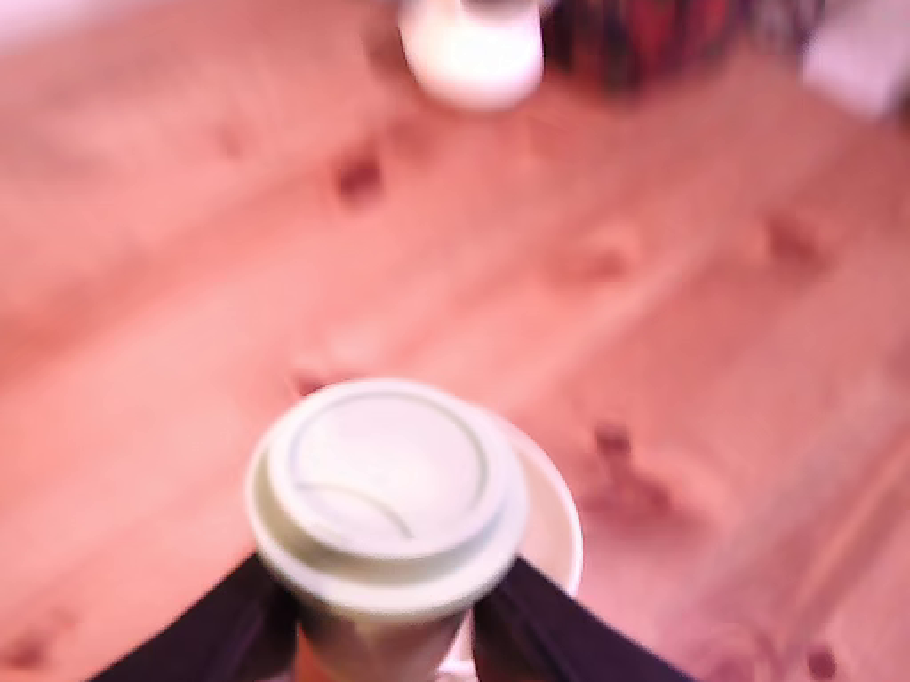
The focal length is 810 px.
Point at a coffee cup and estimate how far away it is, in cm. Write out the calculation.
Location: (390, 505)
Endpoints: (286, 586), (516, 457)
Size in the image = √((516 − 286)² + (586 − 457)²) = 264 px
Real size ≈ 3.3 cm
Distance from the camera = focal length × real size / size in the image = 810 × 3.3 / 264 = 10.1 cm
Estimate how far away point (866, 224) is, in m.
0.436
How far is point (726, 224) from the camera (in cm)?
42.7
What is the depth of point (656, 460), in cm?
33.8
